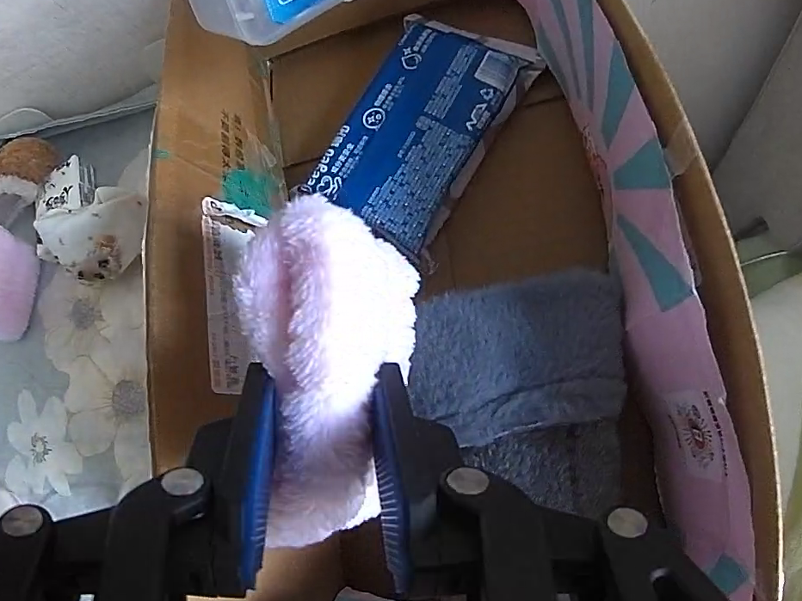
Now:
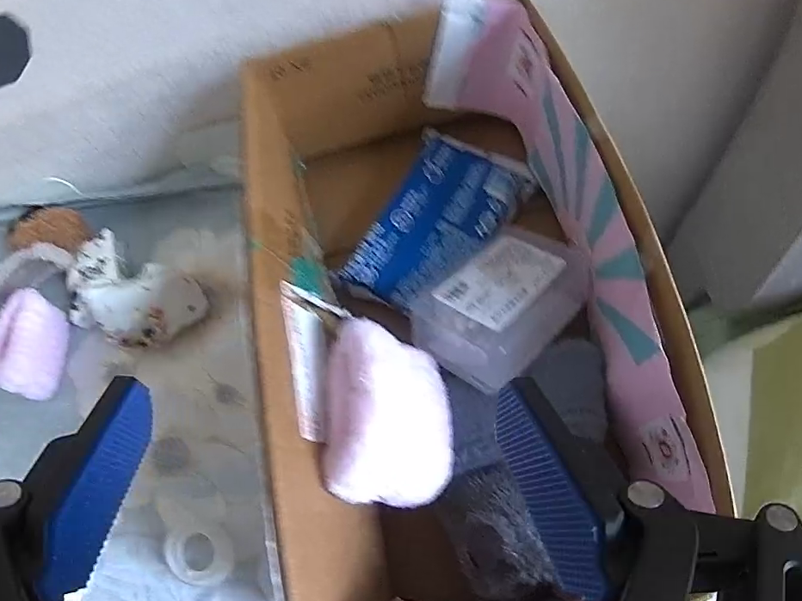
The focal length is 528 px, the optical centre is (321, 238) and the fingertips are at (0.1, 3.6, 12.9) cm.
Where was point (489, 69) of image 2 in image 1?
out of view
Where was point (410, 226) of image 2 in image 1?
[382, 124]
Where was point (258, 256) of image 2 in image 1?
[166, 168]
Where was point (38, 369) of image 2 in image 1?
[4, 308]
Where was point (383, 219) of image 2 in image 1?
[352, 119]
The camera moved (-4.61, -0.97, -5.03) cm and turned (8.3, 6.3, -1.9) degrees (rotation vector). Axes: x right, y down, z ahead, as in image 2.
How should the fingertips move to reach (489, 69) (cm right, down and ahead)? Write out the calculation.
In image 1: out of view, so can't triangulate
Depth by eye ~ 29.6 cm
Right of the camera ~ 10.1 cm
Down from the camera ~ -10.2 cm
From the fingertips = (right, down, depth) - fingertips = (10.1, -10.2, 29.6) - (0.1, 3.6, 12.9) = (10.0, -13.8, 16.7) cm
Between the fingers? no
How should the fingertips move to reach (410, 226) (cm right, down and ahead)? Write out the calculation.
In image 1: (382, 124)
Lens distortion: small
Corrected for the turn = (382, 124) rotated by (-8.3, -6.3, 1.9) degrees = (325, 204)
Parallax in x = 325 - 410 = -85 px
Pixels from centre = 325 - 321 = 4 px
Depth = (focal length * move right - pixels from centre * move ahead) / parallax = (528 * (-4.61) - 4 * (-5.03)) / (-85) = (-2434.08 - (-20.12)) / (-85) = -2413.96 / (-85) = 28.4 cm
Right of the camera = (x - centre x) * depth / focal length = (410 - 321) * 28.4 / 528 = 4.8 cm
Down from the camera = (y - centre y) * depth / focal length = (226 - 238) * 28.4 / 528 = -0.6 cm
From the fingertips = (right, down, depth) - fingertips = (4.8, -0.6, 28.4) - (0.1, 3.6, 12.9) = (4.7, -4.2, 15.5) cm
Between the fingers? no
